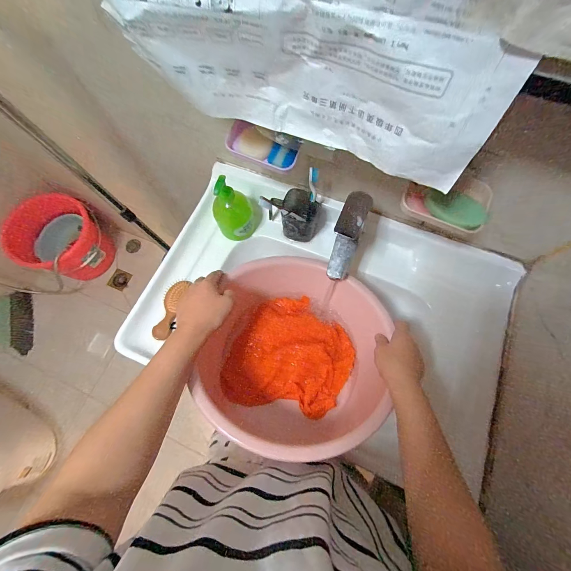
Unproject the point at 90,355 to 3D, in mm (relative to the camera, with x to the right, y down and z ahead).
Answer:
(-1043, 377, 1512)

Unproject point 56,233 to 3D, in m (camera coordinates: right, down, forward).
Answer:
(-1.031, -0.234, 1.272)

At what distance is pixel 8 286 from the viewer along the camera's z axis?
1263 millimetres

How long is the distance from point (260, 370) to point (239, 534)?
0.29m

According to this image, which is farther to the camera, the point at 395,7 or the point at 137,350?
the point at 137,350

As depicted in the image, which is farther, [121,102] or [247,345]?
[121,102]

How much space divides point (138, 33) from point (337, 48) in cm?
21.4

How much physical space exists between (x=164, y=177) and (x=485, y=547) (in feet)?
3.60

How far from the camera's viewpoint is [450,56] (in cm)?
22.6

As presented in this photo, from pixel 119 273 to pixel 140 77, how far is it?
1.01 metres

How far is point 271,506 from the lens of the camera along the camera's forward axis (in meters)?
0.29

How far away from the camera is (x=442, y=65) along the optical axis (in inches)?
9.10

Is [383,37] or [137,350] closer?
[383,37]

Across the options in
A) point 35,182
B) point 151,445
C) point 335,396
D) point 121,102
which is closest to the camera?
point 151,445

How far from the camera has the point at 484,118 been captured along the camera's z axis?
24.6 centimetres

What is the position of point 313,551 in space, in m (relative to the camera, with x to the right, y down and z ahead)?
(0.022, 0.214, 0.227)

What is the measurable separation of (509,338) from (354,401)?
0.31 meters

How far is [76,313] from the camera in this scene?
56.57 inches

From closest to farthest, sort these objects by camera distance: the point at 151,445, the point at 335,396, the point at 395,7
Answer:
the point at 395,7 < the point at 151,445 < the point at 335,396

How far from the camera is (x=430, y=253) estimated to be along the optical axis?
24.01 inches

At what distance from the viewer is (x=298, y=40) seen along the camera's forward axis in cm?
26.3

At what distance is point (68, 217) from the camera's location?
4.219 ft

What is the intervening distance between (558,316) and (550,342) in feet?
0.14
